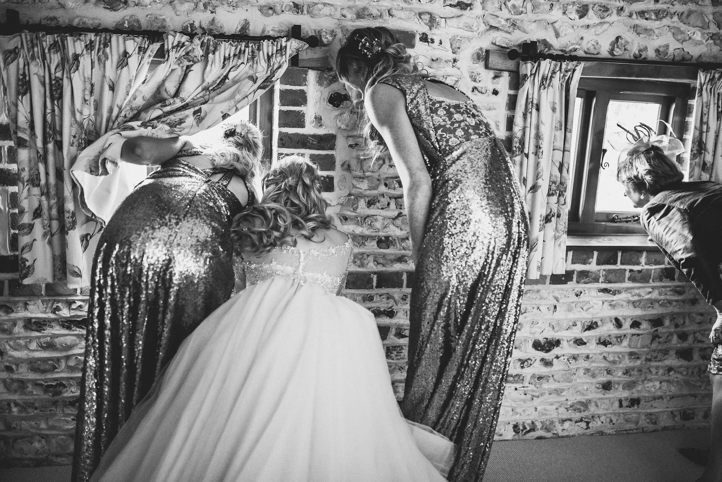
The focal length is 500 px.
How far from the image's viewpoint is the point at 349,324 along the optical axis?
1.71 m

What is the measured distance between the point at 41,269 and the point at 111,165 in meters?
0.60

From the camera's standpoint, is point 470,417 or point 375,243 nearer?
point 470,417

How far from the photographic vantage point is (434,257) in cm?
189

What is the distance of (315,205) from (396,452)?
0.92 metres

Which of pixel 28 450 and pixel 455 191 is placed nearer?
pixel 455 191

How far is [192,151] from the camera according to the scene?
6.86 feet

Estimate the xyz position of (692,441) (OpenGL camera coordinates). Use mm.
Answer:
(1890, -1144, -2863)

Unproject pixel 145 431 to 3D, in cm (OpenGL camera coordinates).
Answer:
(-67, -59, -155)

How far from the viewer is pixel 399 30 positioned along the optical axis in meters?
2.43

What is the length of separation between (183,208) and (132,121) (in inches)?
24.2

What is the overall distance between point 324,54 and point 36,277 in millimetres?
1639

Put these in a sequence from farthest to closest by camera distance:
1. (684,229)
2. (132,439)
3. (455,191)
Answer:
(684,229), (455,191), (132,439)

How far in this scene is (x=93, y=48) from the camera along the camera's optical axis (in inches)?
84.4

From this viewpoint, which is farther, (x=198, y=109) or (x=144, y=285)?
(x=198, y=109)

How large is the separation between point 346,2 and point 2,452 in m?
2.70

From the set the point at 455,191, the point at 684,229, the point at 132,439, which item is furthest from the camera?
the point at 684,229

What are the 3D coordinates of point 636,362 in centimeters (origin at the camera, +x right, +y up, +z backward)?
(161, -71, -293)

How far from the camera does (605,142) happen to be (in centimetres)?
292

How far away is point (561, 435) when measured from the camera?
2.90 m

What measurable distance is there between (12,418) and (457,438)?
209 cm

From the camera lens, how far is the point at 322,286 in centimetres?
185

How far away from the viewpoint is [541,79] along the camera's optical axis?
2527 millimetres
